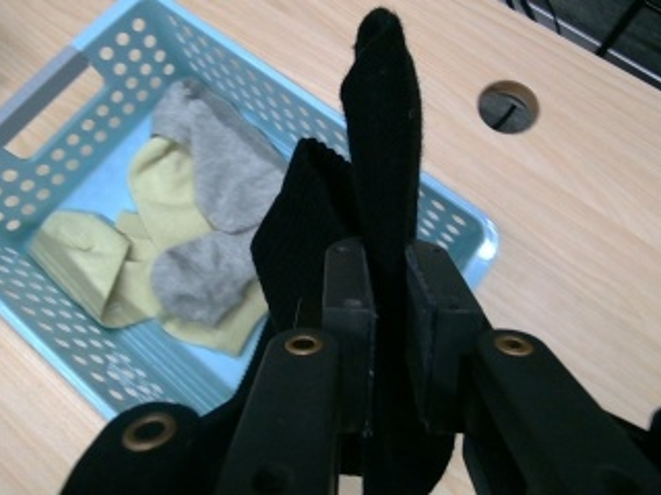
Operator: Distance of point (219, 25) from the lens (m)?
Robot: 0.390
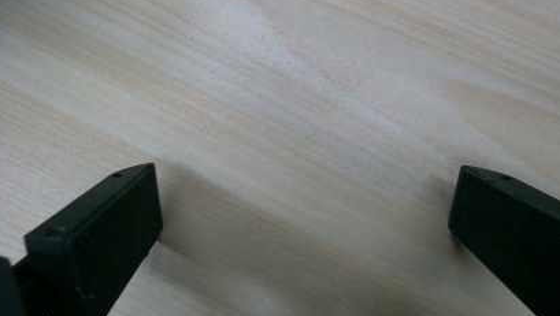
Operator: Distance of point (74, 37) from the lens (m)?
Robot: 0.103
